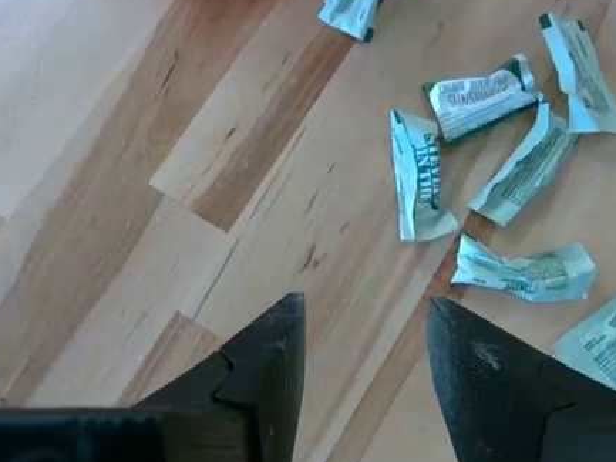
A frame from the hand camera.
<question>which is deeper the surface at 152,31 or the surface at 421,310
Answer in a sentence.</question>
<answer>Between the surface at 152,31 and the surface at 421,310, the greater distance from the camera belongs to the surface at 152,31.</answer>
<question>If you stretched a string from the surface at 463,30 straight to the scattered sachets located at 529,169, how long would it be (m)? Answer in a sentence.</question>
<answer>A string stretched from the surface at 463,30 to the scattered sachets located at 529,169 would measure 0.077 m.</answer>
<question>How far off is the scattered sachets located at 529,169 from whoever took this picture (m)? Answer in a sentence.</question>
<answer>The distance between the lens and the scattered sachets located at 529,169 is 0.203 m.</answer>
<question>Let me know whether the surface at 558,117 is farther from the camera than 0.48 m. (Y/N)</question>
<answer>N</answer>
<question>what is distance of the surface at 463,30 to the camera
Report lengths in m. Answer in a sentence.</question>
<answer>By my estimate, the surface at 463,30 is 0.223 m from the camera.</answer>
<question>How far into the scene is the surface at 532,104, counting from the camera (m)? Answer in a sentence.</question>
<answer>The surface at 532,104 sits 0.211 m from the camera.</answer>
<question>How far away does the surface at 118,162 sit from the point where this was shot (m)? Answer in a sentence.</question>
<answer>The image puts the surface at 118,162 at a depth of 0.218 m.</answer>
